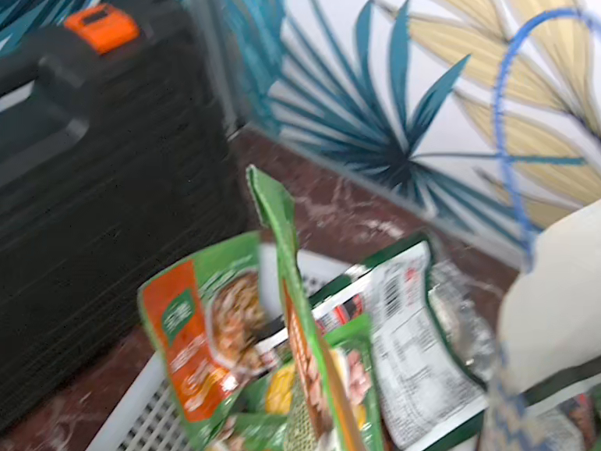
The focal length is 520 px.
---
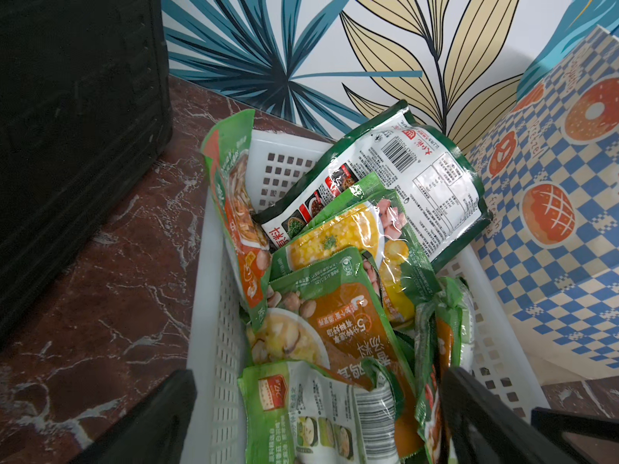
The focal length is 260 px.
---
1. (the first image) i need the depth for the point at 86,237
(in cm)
Approx. 50.6 cm
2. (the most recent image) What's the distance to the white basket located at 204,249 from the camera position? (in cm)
Approx. 17.8 cm
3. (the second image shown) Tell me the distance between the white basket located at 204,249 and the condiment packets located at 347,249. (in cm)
Approx. 12.2 cm
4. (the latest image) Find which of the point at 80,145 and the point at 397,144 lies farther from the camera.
The point at 397,144
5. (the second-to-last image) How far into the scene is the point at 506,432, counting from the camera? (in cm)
Approx. 23.4 cm
